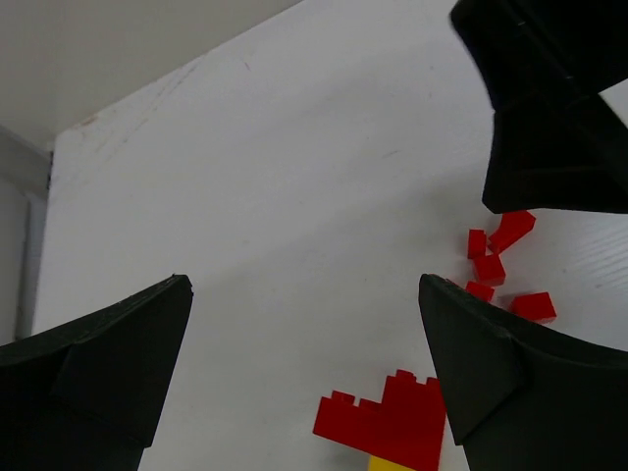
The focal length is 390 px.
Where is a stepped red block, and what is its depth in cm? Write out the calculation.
Position in the image: (399, 431)
Opposite edges: (324, 397), (444, 429)
Size in the image = sqrt((444 - 324)**2 + (429 - 397)**2) = 124 px
Physical size ~ 6.1 cm
Distance from the camera = focal length * physical size / size in the image = 390 * 6.1 / 124 = 19.2 cm
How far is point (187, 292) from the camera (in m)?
0.152
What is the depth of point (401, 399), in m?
0.190
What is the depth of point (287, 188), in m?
0.351
